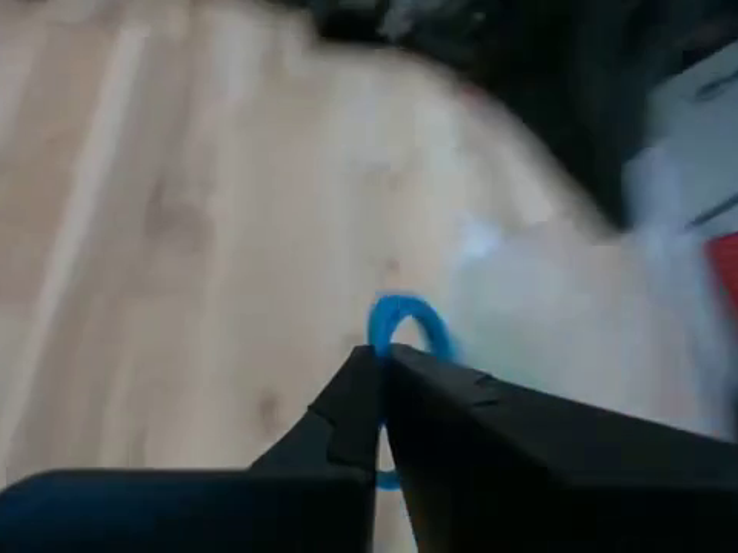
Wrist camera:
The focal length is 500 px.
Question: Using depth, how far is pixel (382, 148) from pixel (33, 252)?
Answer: That's roughly 0.280 m.

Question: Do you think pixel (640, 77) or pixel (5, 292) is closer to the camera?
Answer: Looks like pixel (640, 77).

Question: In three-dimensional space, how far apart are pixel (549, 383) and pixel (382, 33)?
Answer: Looks like 0.381 m.

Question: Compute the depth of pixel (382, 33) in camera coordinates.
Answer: The camera is 0.522 m from pixel (382, 33).

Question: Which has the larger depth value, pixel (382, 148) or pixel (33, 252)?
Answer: Farther: pixel (382, 148)

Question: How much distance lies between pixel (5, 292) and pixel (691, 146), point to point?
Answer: Straight line: 3.108 m.

